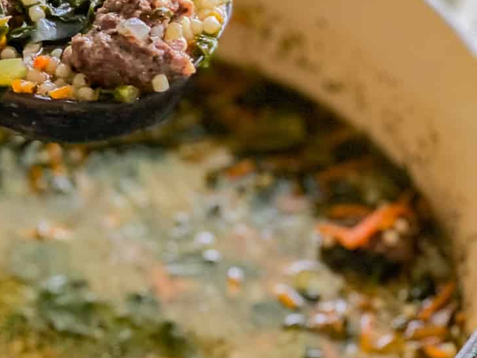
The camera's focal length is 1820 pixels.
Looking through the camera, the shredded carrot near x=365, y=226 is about twenty-six inches away.
